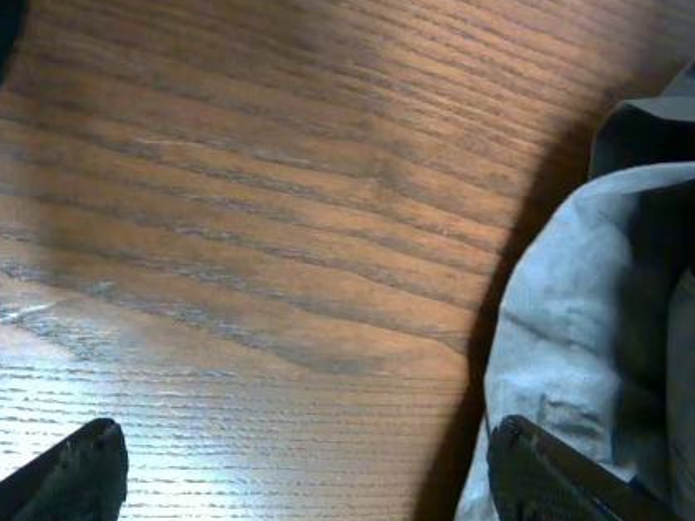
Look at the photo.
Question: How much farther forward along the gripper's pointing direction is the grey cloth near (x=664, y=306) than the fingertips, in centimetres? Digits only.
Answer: 11.2

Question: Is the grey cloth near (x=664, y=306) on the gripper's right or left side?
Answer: right

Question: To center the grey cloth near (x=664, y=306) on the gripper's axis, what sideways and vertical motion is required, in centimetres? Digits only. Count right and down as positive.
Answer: (14.1, 3.9)

